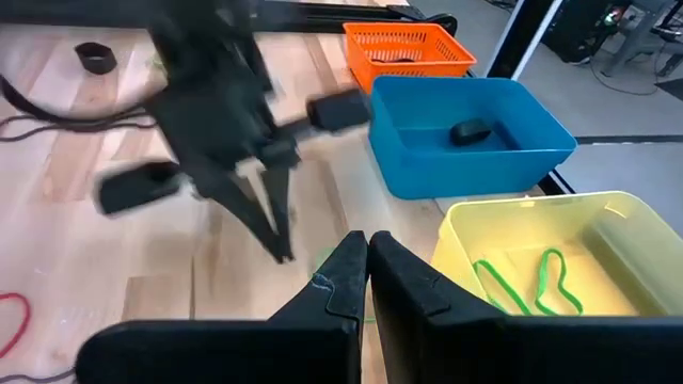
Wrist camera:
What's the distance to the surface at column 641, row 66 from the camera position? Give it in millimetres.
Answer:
Approx. 2879 mm.
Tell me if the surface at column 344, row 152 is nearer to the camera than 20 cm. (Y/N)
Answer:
N.
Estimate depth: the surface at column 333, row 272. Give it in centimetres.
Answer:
Approx. 7.5 cm.
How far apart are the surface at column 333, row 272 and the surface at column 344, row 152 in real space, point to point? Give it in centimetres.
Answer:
Approx. 30.8 cm.
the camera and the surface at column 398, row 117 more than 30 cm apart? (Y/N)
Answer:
Y.
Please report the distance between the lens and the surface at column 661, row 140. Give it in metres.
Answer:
Approx. 2.128 m.
